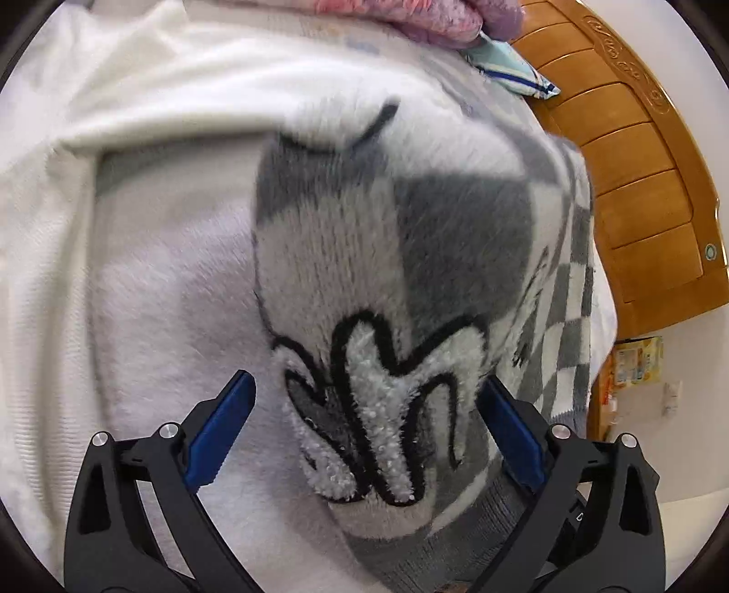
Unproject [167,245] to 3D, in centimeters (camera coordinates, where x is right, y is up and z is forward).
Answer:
(-9.1, 2.2, 10.4)

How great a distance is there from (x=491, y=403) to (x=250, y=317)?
108mm

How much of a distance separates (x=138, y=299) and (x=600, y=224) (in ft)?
3.264

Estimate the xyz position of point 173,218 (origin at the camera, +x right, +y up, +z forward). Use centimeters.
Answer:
(-9.2, 3.6, 10.7)

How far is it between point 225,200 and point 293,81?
4.59 inches

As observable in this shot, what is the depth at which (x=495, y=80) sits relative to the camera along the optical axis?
1.737 feet

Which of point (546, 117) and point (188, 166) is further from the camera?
point (546, 117)

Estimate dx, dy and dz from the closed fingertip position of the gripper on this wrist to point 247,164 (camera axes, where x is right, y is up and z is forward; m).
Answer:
(-0.065, 0.106, 0.002)

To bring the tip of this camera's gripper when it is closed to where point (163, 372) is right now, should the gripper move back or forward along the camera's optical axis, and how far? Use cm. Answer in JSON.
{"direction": "back", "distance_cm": 3.8}

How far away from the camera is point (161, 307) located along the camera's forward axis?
0.322 feet

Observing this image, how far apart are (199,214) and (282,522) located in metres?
0.160

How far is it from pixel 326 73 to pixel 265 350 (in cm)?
22.5

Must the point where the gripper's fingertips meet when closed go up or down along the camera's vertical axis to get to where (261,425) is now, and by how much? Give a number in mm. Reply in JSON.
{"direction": "down", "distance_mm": 26}

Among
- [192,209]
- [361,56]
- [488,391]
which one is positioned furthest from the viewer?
[361,56]

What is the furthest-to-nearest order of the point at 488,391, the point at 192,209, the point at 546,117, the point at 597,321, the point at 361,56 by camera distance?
1. the point at 546,117
2. the point at 597,321
3. the point at 361,56
4. the point at 192,209
5. the point at 488,391

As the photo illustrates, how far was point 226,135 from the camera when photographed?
0.130m

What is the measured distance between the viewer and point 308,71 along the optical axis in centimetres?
17.2

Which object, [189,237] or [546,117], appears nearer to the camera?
[189,237]

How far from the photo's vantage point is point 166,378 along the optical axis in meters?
0.093

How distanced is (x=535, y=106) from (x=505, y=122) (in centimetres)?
44.2

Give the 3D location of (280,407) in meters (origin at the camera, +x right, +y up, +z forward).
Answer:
(-0.039, -0.053, 0.119)

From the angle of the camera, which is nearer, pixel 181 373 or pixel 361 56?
pixel 181 373

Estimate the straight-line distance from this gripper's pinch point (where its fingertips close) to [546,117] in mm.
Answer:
1011

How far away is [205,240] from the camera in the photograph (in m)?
0.115

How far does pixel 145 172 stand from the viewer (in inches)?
3.93

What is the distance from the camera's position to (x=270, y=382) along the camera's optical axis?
4.68 inches

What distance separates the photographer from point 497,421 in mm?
84
